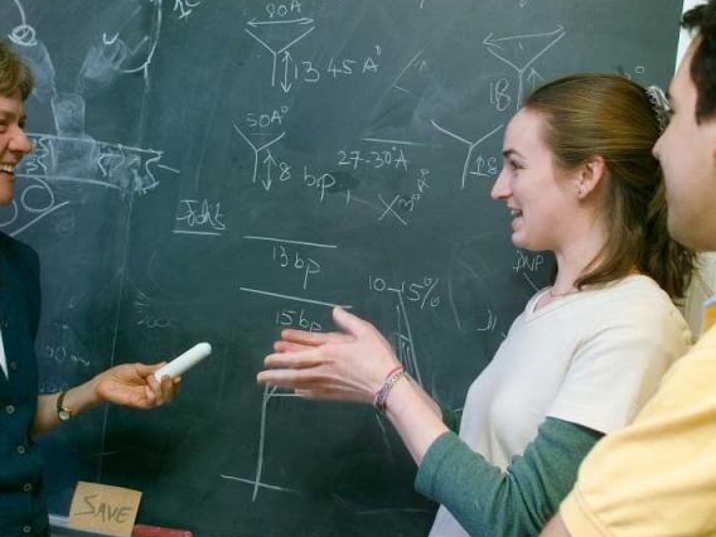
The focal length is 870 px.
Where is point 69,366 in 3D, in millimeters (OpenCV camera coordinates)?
(-641, 218, 1927)

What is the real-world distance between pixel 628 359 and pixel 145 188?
1.16m

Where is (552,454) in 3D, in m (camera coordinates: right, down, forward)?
(0.25, 0.24, 1.12)

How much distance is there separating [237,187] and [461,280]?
0.52 metres

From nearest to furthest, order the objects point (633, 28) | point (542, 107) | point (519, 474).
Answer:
point (519, 474), point (542, 107), point (633, 28)

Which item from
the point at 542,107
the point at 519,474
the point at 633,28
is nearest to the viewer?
the point at 519,474

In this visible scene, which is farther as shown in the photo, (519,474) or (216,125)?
(216,125)

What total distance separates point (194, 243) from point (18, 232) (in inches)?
16.6

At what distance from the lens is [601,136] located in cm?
135

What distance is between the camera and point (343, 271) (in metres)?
1.83

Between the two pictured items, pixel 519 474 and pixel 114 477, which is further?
pixel 114 477

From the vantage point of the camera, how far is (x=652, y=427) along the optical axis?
825 millimetres

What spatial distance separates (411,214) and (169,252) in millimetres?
535

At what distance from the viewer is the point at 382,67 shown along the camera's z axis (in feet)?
5.97

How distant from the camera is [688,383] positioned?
0.82 metres

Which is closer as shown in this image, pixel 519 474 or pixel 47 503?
pixel 519 474

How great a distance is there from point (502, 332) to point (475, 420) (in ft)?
1.39

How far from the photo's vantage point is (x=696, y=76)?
3.13ft

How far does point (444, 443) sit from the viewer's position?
1177 mm

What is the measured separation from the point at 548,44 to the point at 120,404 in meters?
1.12

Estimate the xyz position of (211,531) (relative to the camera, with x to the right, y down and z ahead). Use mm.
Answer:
(-320, 572, 1872)

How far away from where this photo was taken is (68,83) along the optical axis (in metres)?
1.95

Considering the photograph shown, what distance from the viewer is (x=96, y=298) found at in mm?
1923
